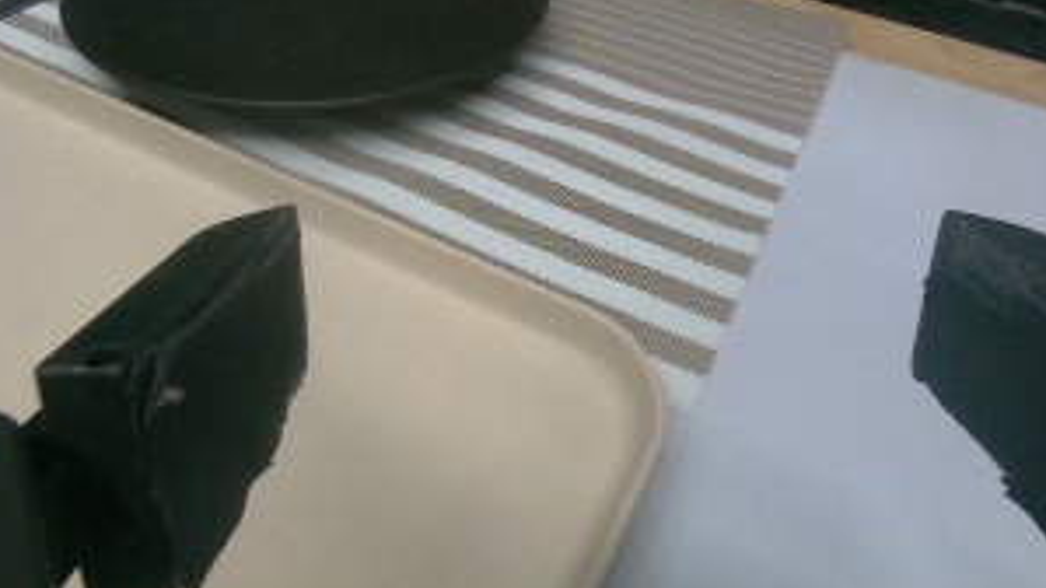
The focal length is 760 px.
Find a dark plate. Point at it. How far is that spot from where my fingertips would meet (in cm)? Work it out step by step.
Where the fingertips would meet: at (594, 253), depth ≈ 11.2 cm
Dark plate: at (292, 1), depth ≈ 35.7 cm
Ahead = object depth - fingertip depth = 35.7 - 11.2 = 24.5 cm
Right of the fingertips ≈ -12.2 cm
Down from the fingertips ≈ -10.4 cm
Straight-line distance = √(ahead² + right² + down²) = √(24.5² + (-12.2)² + (-10.4)²) = 29.3 cm
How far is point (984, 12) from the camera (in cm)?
187.1
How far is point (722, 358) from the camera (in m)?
0.225
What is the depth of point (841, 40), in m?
0.393
